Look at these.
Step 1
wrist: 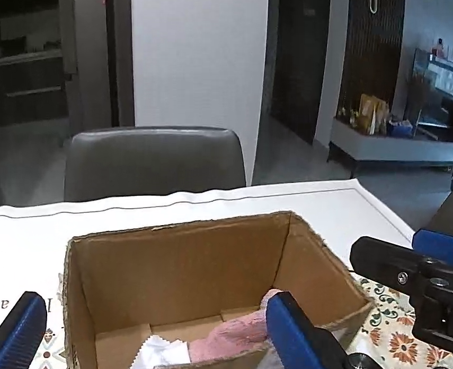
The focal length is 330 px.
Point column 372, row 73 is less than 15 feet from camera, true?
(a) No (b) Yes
b

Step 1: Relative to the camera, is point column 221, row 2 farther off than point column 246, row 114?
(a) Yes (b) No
b

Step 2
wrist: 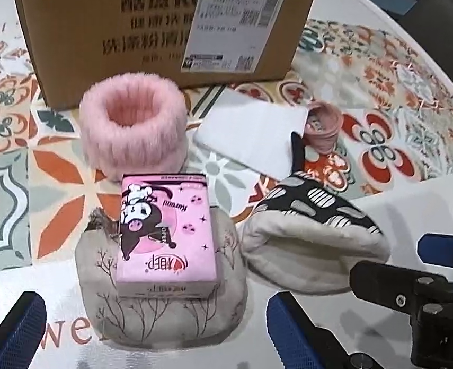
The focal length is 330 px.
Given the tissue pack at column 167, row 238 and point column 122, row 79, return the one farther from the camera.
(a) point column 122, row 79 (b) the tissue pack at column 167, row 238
a

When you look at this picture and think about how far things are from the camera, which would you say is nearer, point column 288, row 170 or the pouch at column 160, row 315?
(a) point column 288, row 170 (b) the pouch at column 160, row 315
b

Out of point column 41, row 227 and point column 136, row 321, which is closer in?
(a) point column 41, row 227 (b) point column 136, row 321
b

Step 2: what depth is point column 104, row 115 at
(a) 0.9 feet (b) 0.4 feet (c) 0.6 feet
c

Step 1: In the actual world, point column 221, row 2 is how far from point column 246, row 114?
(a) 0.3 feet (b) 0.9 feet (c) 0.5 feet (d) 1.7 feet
d

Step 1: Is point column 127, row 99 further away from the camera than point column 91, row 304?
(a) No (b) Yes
b

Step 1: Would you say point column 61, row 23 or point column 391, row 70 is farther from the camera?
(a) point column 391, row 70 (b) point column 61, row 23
a

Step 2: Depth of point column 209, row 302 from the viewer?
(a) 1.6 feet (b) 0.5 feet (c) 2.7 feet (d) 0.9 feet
b

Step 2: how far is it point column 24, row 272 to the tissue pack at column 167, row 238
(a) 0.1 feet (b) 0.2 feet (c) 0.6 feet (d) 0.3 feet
d

